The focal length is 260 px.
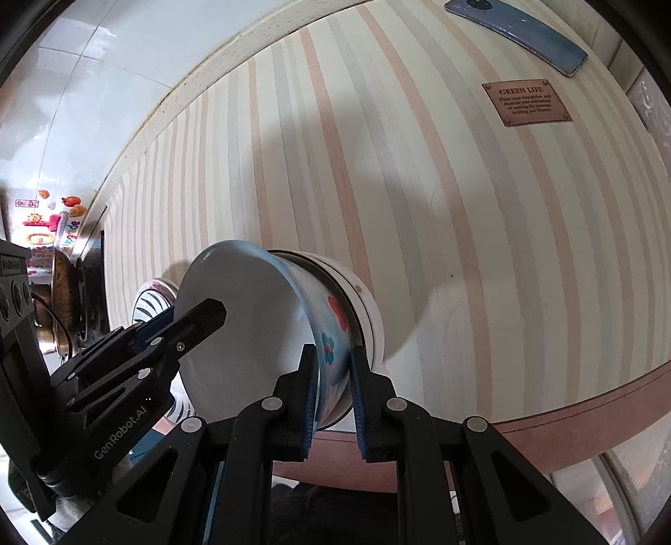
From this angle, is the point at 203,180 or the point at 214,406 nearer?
the point at 214,406

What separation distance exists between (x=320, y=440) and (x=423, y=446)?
0.195m

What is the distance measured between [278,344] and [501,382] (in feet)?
0.533

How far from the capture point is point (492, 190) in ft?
0.510

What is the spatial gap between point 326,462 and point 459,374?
15.5 cm

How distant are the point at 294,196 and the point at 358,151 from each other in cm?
6.8

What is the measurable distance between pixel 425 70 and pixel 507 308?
20.7 cm

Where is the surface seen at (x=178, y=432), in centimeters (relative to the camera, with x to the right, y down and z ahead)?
(-4.5, 4.5, 5.5)

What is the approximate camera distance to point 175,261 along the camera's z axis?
29.9 centimetres

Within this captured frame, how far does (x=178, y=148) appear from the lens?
31.4 cm

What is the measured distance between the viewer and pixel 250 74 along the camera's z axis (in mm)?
257

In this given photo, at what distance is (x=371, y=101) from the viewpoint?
0.192 m

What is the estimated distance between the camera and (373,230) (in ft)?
0.631

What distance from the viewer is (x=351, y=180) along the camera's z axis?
200 mm

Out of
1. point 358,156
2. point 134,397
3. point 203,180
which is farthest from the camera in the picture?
point 203,180

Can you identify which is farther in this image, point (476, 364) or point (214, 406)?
point (476, 364)

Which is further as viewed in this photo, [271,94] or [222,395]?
[271,94]

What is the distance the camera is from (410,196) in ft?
0.594

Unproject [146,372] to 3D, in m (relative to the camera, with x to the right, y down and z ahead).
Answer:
(-0.088, 0.045, 0.092)

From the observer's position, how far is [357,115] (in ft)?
0.650

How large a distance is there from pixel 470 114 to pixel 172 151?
0.397 m

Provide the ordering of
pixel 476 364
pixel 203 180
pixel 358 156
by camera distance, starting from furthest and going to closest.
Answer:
pixel 203 180
pixel 358 156
pixel 476 364

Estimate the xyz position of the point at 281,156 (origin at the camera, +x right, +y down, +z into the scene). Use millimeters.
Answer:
(-51, -110, 229)
